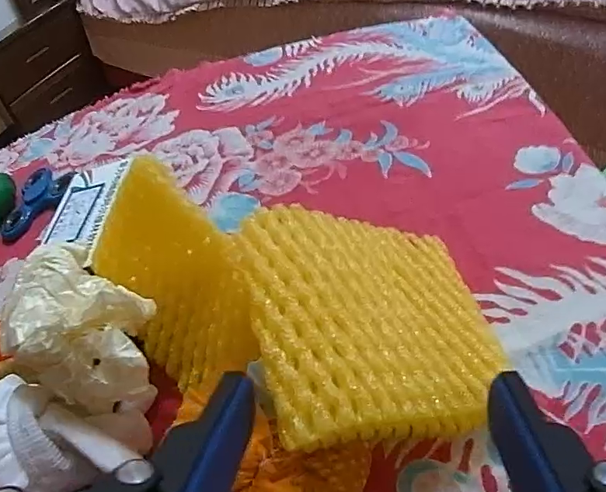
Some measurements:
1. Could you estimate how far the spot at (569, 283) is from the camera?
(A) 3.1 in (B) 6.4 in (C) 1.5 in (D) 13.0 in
(B) 6.4 in
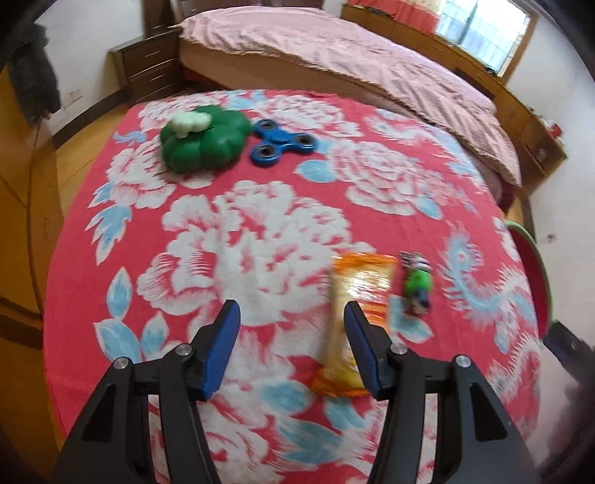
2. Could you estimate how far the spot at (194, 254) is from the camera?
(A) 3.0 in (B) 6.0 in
(B) 6.0 in
